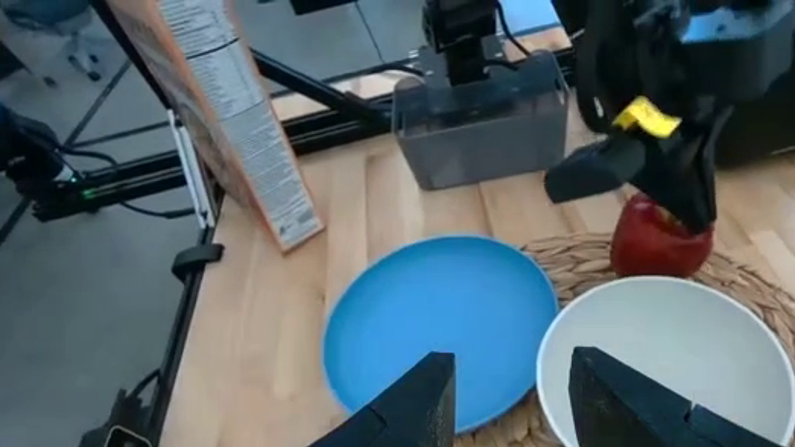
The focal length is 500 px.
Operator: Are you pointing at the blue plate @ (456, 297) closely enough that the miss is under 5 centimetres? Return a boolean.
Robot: false
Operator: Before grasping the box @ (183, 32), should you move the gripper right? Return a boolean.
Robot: false
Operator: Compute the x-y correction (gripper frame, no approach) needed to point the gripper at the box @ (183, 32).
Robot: 23.6 centimetres to the left, 10.0 centimetres up
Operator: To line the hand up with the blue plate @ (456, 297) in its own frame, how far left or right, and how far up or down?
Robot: 2.5 centimetres to the left, 11.9 centimetres down
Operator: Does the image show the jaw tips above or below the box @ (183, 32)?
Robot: below
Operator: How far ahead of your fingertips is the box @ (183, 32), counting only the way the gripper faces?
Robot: 32.8 centimetres
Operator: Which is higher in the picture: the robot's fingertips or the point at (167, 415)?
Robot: the robot's fingertips
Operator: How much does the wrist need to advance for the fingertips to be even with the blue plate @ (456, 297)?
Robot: 31.9 centimetres
